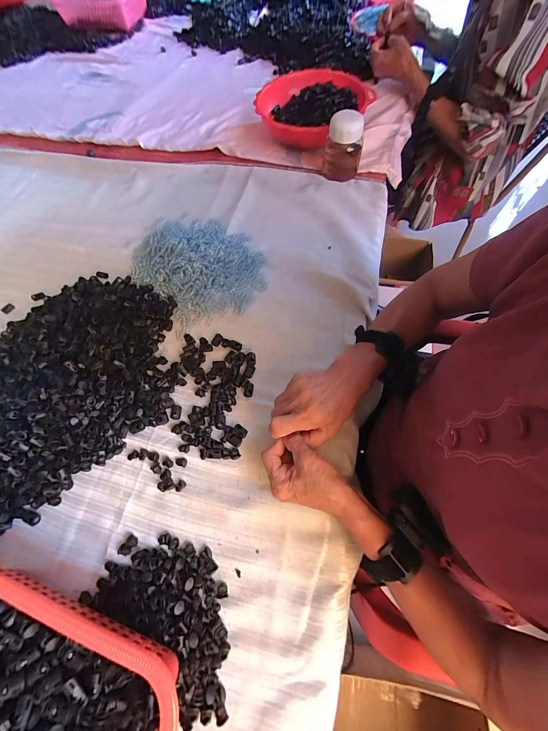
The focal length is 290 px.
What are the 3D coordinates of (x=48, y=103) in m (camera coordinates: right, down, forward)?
(-0.596, -0.694, 0.747)

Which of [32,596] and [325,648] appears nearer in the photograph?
[32,596]

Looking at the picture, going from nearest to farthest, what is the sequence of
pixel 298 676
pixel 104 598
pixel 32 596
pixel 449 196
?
1. pixel 32 596
2. pixel 298 676
3. pixel 104 598
4. pixel 449 196

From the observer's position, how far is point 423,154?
0.801 meters

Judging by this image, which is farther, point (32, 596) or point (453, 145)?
point (453, 145)

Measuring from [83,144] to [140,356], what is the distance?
62.8 centimetres

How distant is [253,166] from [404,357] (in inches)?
21.77

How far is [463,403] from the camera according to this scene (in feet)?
0.894

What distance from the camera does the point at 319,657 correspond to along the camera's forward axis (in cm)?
30.2

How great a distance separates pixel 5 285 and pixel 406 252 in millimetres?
1068

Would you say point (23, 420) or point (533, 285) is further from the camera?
point (23, 420)

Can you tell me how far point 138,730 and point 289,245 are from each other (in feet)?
2.124

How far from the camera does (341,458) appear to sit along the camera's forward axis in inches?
14.91

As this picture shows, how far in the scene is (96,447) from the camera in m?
0.395

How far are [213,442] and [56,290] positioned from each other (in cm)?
41.8

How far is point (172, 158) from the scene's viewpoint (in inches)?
25.97

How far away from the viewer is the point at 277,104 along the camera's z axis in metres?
0.694

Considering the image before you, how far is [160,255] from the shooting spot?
20.08 inches

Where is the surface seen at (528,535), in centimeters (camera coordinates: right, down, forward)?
(16.7, 11.1, 19.4)

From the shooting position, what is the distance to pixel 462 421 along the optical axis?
270mm

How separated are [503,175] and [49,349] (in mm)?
1096

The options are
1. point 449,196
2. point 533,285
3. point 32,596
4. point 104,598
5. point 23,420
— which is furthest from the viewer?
point 449,196

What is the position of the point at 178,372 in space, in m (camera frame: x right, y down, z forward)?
(-0.143, 0.009, 0.431)
